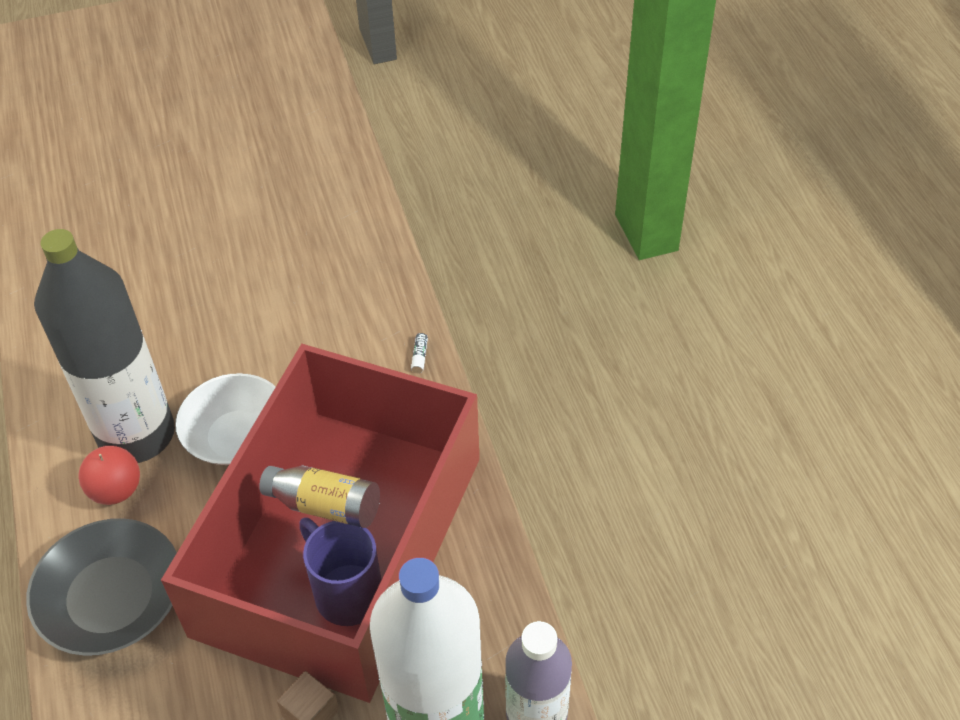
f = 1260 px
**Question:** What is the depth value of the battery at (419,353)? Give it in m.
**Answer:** 1.46 meters

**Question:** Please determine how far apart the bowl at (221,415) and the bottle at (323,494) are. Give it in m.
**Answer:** 0.27 meters

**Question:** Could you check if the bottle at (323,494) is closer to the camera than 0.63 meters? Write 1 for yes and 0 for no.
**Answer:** 0

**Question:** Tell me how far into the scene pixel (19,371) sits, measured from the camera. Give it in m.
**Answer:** 1.47 meters

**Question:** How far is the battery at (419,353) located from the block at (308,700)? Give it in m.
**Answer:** 0.44 meters

